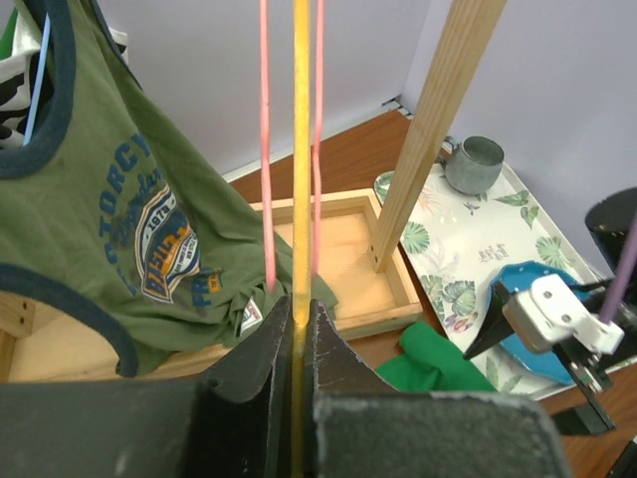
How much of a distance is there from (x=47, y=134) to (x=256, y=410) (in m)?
0.31

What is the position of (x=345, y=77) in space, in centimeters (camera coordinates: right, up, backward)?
(4.2, 33.3, -78.1)

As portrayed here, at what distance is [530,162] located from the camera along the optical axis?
754mm

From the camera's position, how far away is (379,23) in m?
0.73

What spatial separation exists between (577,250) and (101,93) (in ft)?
2.69

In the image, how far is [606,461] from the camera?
1.695 ft

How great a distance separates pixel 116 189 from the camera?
0.37 m

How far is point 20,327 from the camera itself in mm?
508

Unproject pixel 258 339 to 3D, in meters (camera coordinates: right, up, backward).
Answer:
(-0.017, -0.025, -0.100)

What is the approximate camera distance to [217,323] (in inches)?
19.23

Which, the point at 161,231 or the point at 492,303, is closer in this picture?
the point at 492,303

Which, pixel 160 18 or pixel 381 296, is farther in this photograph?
pixel 381 296

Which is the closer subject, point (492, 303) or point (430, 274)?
point (492, 303)

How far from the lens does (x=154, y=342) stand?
0.38m

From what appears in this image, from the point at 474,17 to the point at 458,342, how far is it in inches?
17.24

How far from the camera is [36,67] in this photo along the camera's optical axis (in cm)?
28.0

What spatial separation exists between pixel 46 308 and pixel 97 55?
15.28 inches

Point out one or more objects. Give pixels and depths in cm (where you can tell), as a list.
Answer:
- rack (426, 129): 40.6 cm
- hanger (300, 149)
